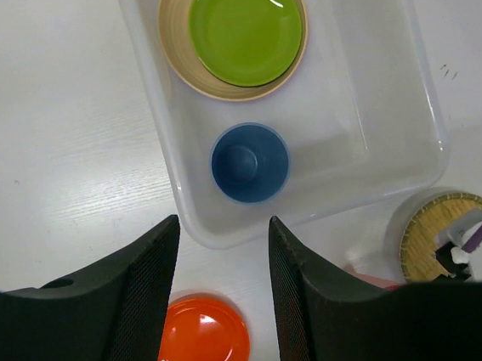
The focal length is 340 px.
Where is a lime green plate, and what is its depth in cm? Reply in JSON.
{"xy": [246, 19], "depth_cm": 44.2}
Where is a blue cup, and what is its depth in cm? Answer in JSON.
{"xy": [249, 155], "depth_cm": 47.9}
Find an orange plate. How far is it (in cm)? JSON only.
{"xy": [206, 346], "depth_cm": 49.1}
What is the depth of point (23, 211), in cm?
46.6
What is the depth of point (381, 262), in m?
0.51
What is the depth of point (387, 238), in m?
0.51
